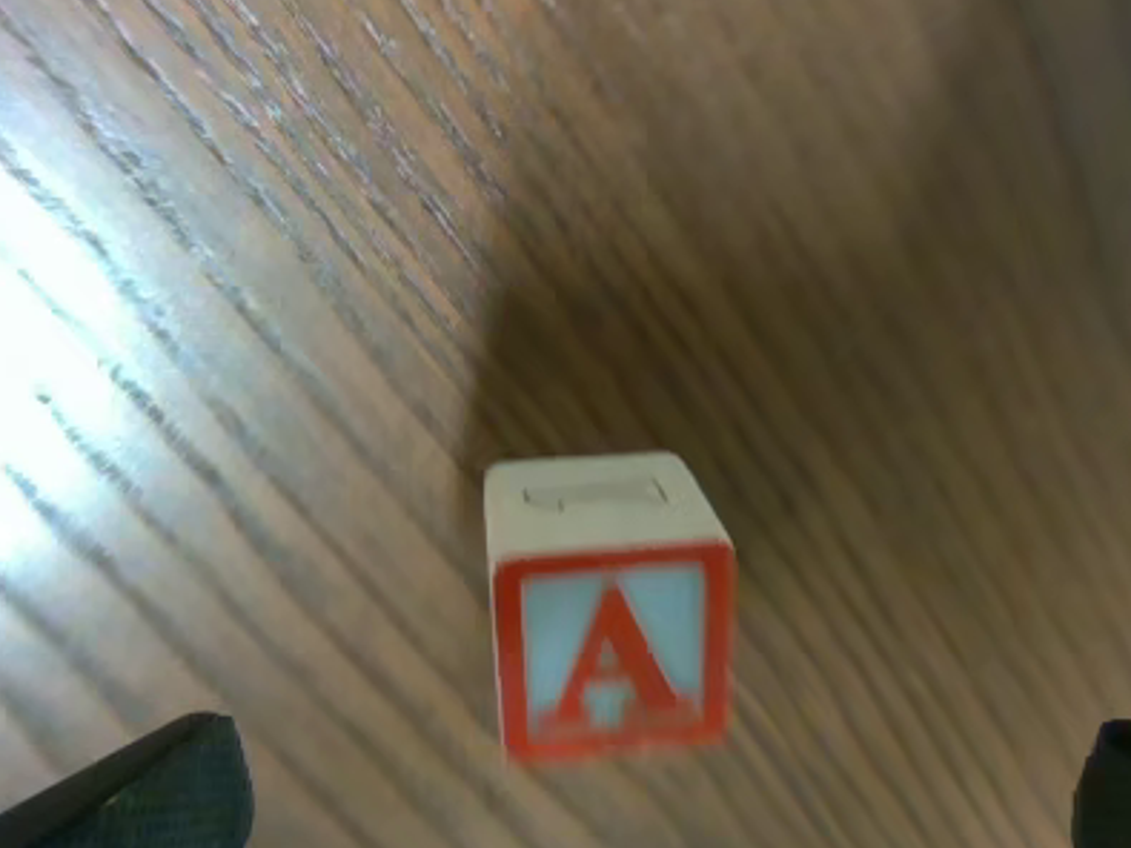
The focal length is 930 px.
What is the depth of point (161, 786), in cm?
8.0
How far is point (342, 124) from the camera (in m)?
0.120
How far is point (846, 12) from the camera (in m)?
0.129
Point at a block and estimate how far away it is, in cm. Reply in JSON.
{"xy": [611, 554], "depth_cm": 11.4}
